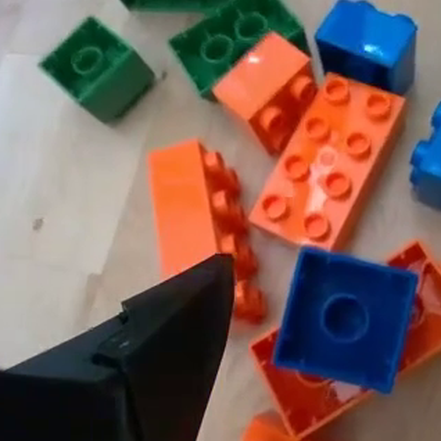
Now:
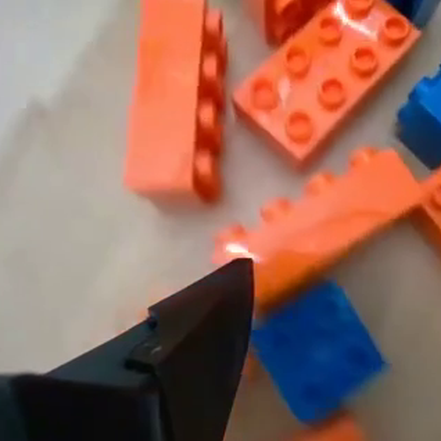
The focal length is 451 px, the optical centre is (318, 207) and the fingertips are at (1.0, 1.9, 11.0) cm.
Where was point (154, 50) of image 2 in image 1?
[168, 204]
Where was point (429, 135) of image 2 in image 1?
out of view
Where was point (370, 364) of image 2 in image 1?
out of view
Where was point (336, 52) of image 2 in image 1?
[329, 146]
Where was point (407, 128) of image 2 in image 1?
[421, 191]
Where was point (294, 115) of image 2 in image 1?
[308, 217]
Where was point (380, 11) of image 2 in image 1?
[359, 94]
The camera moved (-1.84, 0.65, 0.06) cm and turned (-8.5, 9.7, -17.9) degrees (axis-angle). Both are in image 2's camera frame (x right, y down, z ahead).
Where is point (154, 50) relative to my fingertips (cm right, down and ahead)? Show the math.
Same point in image 1: (168, 204)
Lens distortion: small
Without the rotation = (168, 204) rotated by (8.5, -9.7, 17.9) degrees = (94, 71)
Shift in x = 94 - 154 = -60 px
Pixels from centre = 94 - 318 = -224 px
Depth = (focal length · move right - pixels from centre · move ahead) / shift = (451 · (-1.84) - (-224) · 0.06) / (-60) = (-829.84 - (-13.44)) / (-60) = -816.4 / (-60) = 13.6 cm
Right of the camera = (x - centre x) · depth / focal length = (154 - 318) · 13.6 / 451 = -4.9 cm
Down from the camera = (y - centre y) · depth / focal length = (50 - 207) · 13.6 / 451 = -4.7 cm
From the fingertips = (right, down, depth) - fingertips = (-4.9, -4.7, 13.6) - (1.0, 1.9, 11.0) = (-5.9, -6.6, 2.6) cm
Between the fingers? no
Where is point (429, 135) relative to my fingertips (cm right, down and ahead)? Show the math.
Same point in image 1: out of view, so can't triangulate
Depth ≈ 15.2 cm
Right of the camera = (x - centre x) · depth / focal length = (429 - 318) · 15.2 / 451 = 3.7 cm
Down from the camera = (y - centre y) · depth / focal length = (135 - 207) · 15.2 / 451 = -2.4 cm
From the fingertips = (right, down, depth) - fingertips = (3.7, -2.4, 15.2) - (1.0, 1.9, 11.0) = (2.7, -4.3, 4.2) cm
Between the fingers? no
